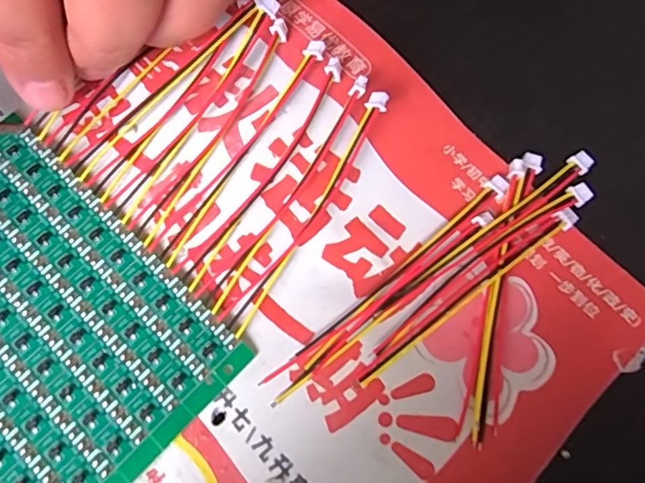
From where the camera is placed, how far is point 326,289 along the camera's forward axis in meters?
0.137

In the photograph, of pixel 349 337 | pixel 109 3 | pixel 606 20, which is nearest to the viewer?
pixel 109 3

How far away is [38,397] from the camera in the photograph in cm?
12.5

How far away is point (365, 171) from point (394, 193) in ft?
0.033

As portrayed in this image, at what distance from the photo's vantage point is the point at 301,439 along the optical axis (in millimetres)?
123

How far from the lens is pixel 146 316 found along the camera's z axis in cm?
13.2

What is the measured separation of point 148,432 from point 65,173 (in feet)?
0.233

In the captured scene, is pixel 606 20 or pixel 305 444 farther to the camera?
pixel 606 20

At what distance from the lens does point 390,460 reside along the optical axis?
122mm

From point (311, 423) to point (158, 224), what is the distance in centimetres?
6.4

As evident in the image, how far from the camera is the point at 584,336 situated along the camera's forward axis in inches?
5.39

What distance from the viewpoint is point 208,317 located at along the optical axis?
13.2 cm

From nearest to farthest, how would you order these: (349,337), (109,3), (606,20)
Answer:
(109,3)
(349,337)
(606,20)

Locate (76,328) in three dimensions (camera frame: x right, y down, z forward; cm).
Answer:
(-6.1, 2.1, 13.0)

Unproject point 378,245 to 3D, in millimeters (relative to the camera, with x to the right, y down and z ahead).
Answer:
(15, 1, 141)

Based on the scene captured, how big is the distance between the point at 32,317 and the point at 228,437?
5.7 cm

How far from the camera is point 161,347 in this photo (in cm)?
12.9

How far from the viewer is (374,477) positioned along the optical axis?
0.397ft

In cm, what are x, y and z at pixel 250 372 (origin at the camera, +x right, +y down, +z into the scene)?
(-1.8, 3.2, 12.9)

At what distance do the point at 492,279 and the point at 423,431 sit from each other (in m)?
0.042

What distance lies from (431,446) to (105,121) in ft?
0.395

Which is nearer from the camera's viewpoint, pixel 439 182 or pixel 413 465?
pixel 413 465
